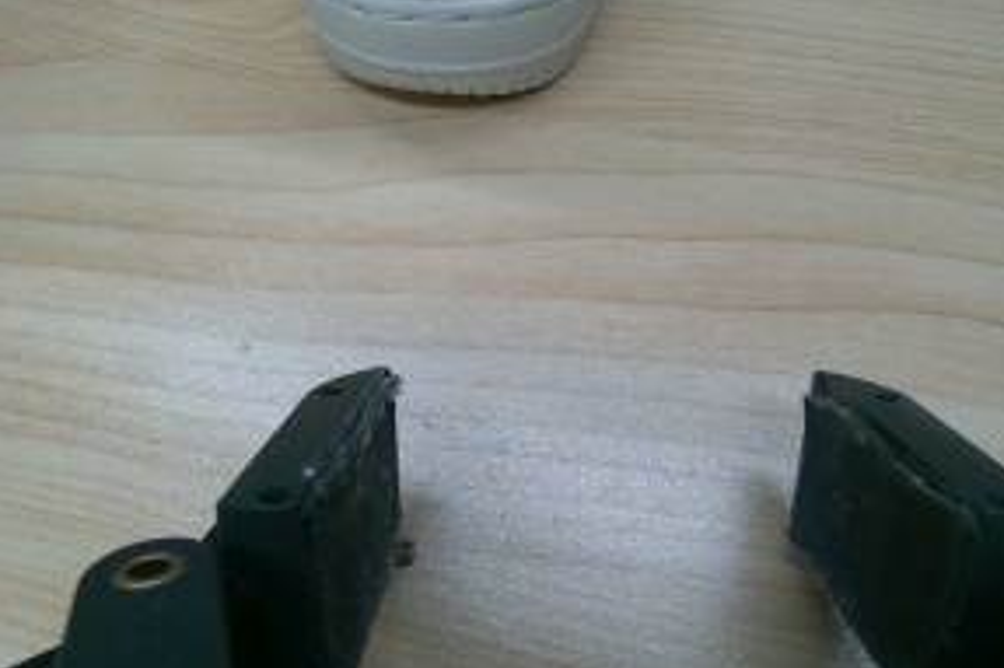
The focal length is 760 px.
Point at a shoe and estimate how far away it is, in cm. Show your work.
Position in the image: (470, 40)
Edges: (323, 40), (582, 40)
Apparent size = 582 - 323 = 259 px
Actual size ≈ 4.9 cm
Depth = focal length * actual size / apparent size = 760 * 4.9 / 259 = 14.4 cm
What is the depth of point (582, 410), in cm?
11.6
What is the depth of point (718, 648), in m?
0.099
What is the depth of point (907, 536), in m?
0.072
